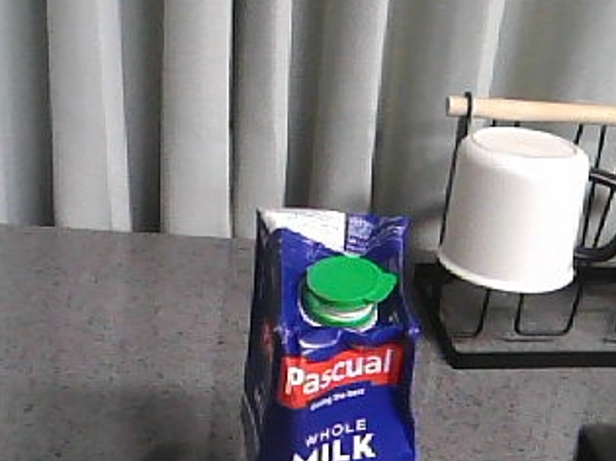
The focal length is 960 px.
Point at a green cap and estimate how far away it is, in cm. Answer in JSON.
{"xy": [343, 290], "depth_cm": 37.0}
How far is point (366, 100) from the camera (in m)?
0.775
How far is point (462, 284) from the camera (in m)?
0.776
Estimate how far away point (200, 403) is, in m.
0.605
